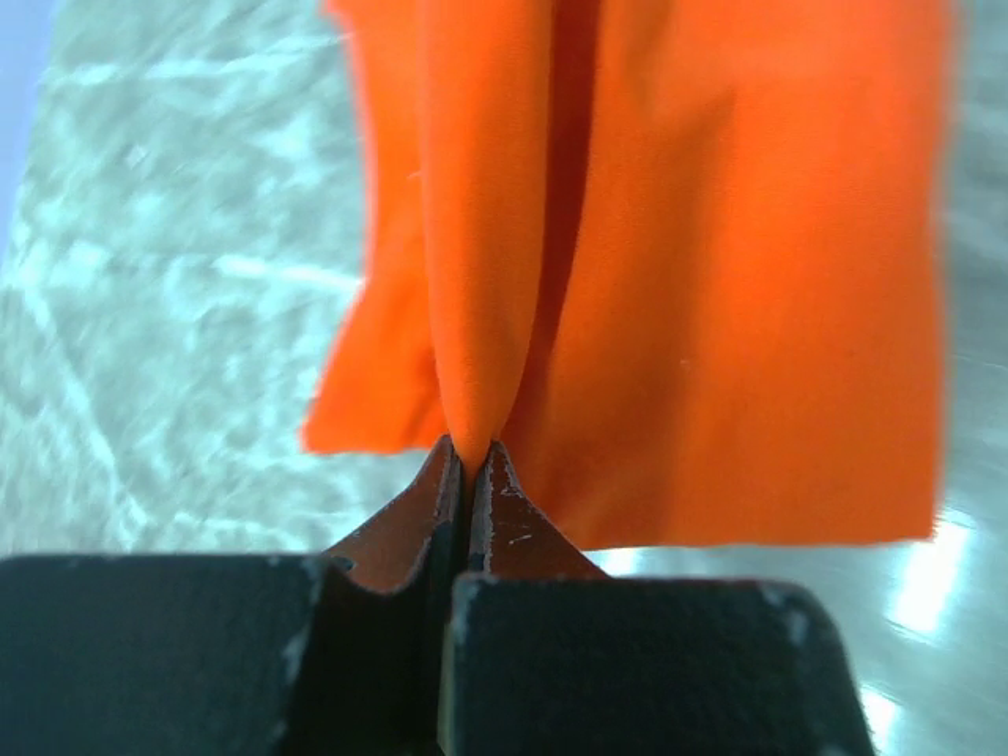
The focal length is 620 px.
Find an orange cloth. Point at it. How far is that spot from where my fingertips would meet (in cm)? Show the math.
Where the fingertips would meet: at (477, 455), depth ≈ 14.9 cm
Orange cloth: at (652, 263), depth ≈ 20.5 cm
Forward = object depth - fingertip depth = 20.5 - 14.9 = 5.6 cm
Right of the fingertips ≈ 5.6 cm
Down from the fingertips ≈ -5.7 cm
Straight-line distance = √(forward² + right² + down²) = √(5.6² + 5.6² + (-5.7)²) = 9.8 cm
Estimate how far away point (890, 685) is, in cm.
19.7
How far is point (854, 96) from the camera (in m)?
0.19
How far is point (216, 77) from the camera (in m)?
0.30
